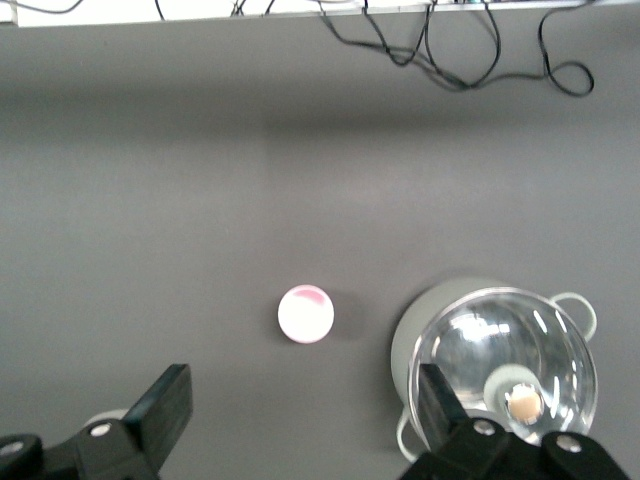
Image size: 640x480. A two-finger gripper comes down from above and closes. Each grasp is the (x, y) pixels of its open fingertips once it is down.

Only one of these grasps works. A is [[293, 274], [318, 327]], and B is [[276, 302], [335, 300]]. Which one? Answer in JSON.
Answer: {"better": "B", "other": "finger_hits_object"}

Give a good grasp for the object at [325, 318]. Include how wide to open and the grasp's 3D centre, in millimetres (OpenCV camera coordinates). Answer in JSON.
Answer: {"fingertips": [[277, 305], [334, 318]], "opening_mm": 90, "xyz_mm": [-25, 107, 588]}

